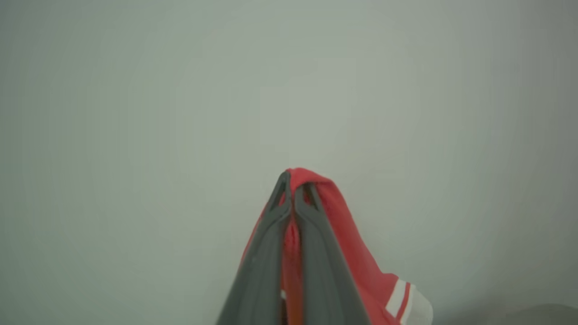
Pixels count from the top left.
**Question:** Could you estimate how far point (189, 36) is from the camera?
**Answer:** 33 cm

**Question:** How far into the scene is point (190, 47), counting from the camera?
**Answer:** 33 cm

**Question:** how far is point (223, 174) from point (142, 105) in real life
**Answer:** 17 cm

